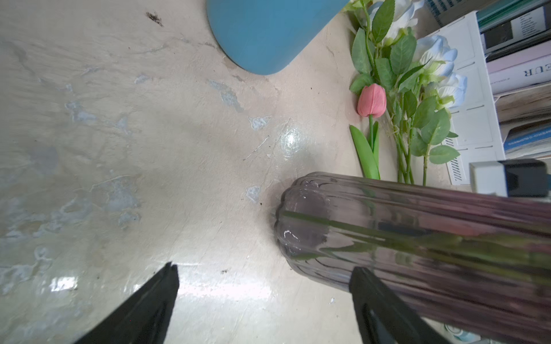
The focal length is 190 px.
On the wrist camera, does the arm need to shift up or down to be pointed dead at the pink bloom?
up

The pink bloom right of the gripper?
yes

How far must you still advance to be level with the pink bloom? Give it in cm. No need to be exact. Just the number.
22

